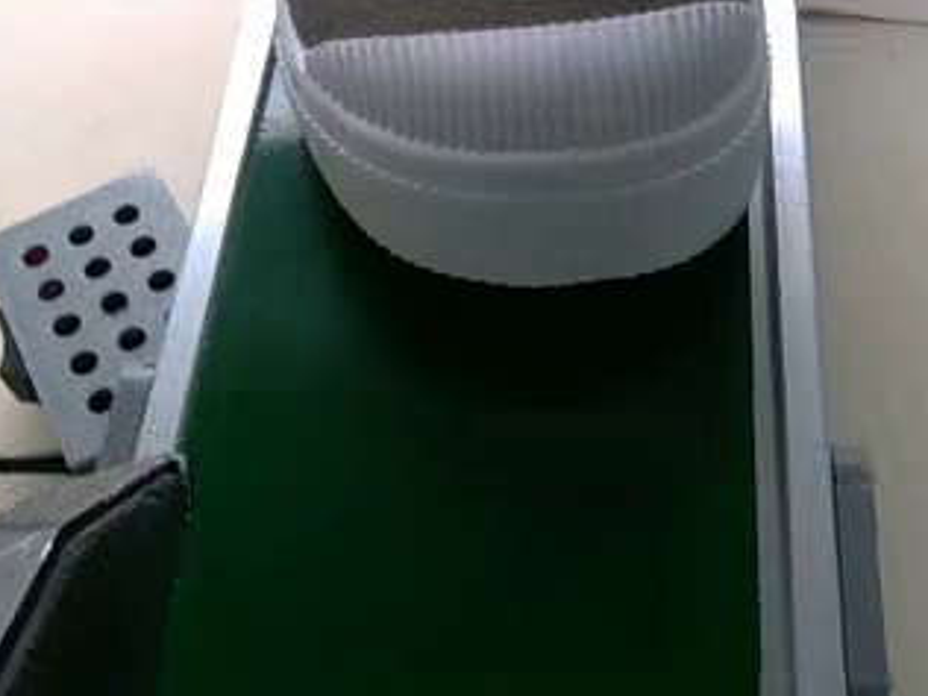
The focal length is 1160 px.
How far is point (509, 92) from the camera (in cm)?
13.9
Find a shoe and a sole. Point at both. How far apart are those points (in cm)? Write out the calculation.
Shoe: at (521, 39), depth ≈ 14.0 cm
Sole: at (574, 151), depth ≈ 14.0 cm
Gap in the image plane ≈ 1.5 cm
Depth gap = 14.0 − 14.0 = 0.0 cm
Distance = √(gap in the image plane² + depth gap²) = √(1.5² + 0.0²) = 1.5 cm
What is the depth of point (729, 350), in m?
0.156
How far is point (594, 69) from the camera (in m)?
0.137
